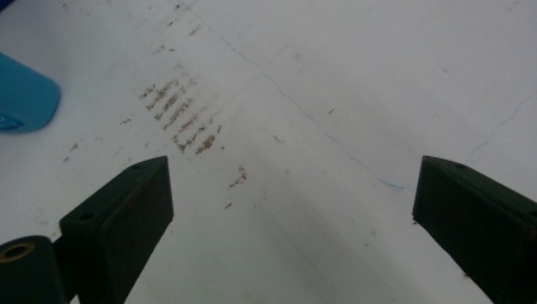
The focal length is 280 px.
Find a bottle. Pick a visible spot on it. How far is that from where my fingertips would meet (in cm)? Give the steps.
Where the fingertips would meet: at (289, 167), depth ≈ 11.2 cm
Bottle: at (31, 94), depth ≈ 19.4 cm
Ahead = object depth − fingertip depth = 19.4 − 11.2 = 8.2 cm
Right of the fingertips ≈ -17.7 cm
Down from the fingertips ≈ -4.7 cm
Total distance = √(ahead² + right² + down²) = √(8.2² + (-17.7)² + (-4.7)²) = 20.1 cm
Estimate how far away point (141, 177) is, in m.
0.08
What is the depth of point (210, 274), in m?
0.16
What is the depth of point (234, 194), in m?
0.17
